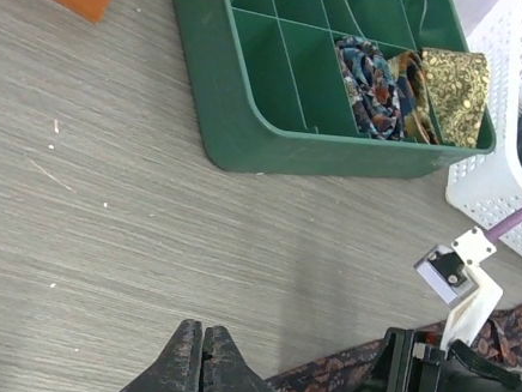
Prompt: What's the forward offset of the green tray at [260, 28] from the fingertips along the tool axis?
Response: 0.342 metres.

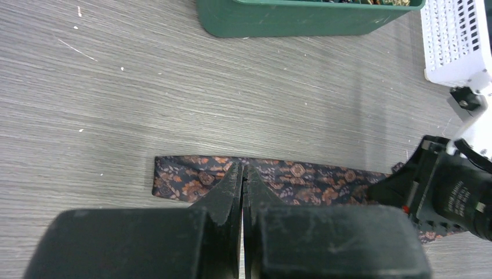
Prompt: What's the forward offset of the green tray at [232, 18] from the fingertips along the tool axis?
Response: 0.174 metres.

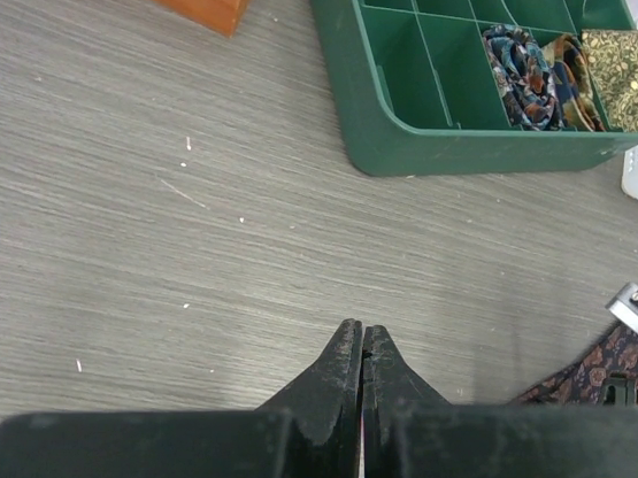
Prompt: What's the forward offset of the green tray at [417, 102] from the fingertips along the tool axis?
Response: 0.276 metres.

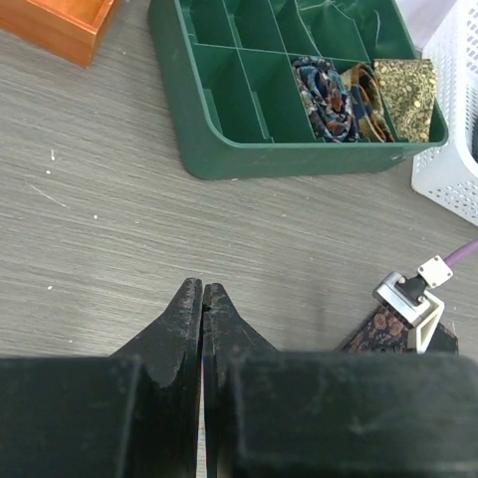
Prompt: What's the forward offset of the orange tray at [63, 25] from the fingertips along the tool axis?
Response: 0.305 metres.

